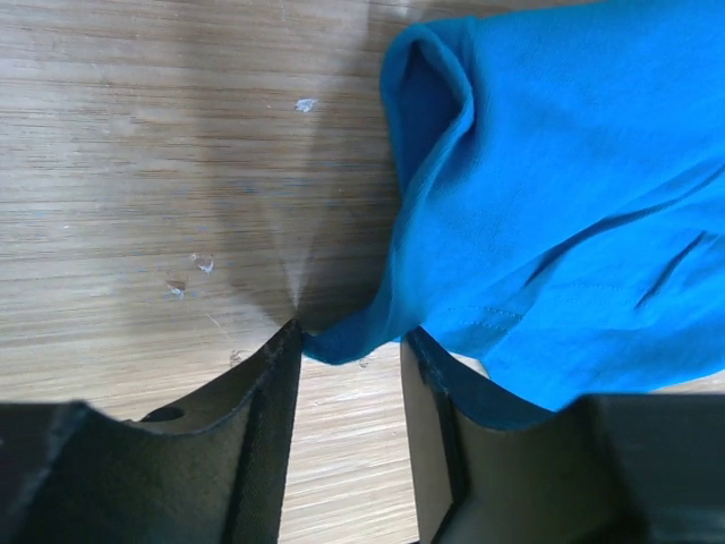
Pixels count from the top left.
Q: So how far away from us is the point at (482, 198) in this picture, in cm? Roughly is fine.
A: 11 cm
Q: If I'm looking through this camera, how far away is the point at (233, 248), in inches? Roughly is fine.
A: 5 in
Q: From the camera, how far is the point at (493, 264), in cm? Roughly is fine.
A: 12 cm
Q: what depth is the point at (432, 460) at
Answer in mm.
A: 87 mm
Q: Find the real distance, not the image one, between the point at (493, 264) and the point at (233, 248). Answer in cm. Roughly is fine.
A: 7 cm
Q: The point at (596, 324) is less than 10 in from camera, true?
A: Yep
